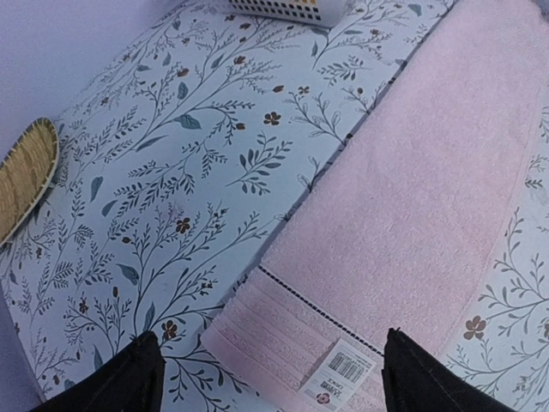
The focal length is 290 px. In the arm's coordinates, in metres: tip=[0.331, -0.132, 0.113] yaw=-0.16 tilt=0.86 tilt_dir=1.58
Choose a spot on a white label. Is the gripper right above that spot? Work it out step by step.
White label: pixel (346, 368)
Where the gripper would land: (303, 334)
Error right in the image ≈ 0.030 m
Error up in the image ≈ -0.027 m
Image right, in the arm's axes = (cos(yaw), sin(yaw)) = (cos(-0.16), sin(-0.16)) = (0.987, -0.159)
Image up, in the arm's axes = (-sin(yaw), cos(yaw)) = (0.159, 0.987)
Move = error right · image right + error up · image up = 0.030 · (0.987, -0.159) + (-0.027) · (0.159, 0.987) = (0.025, -0.031) m
Target = tip + move = (0.331, -0.132) + (0.025, -0.031) = (0.356, -0.163) m
Distance to move = √(0.025² + (-0.031)²) = 0.040 m
Lined up (within 0.02 m)? 0.040 ≥ 0.02, so no
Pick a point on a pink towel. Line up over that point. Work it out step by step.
Pink towel: pixel (386, 248)
Where the gripper would land: (303, 334)
Error right in the image ≈ 0.063 m
Error up in the image ≈ 0.059 m
Image right, in the arm's axes = (cos(yaw), sin(yaw)) = (cos(-0.16), sin(-0.16)) = (0.987, -0.159)
Image up, in the arm's axes = (-sin(yaw), cos(yaw)) = (0.159, 0.987)
Move = error right · image right + error up · image up = 0.063 · (0.987, -0.159) + 0.059 · (0.159, 0.987) = (0.072, 0.048) m
Target = tip + move = (0.331, -0.132) + (0.072, 0.048) = (0.403, -0.084) m
Distance to move = √(0.072² + 0.048²) = 0.087 m
Lined up before the move (within 0.02 m)? 0.087 ≥ 0.02, so no
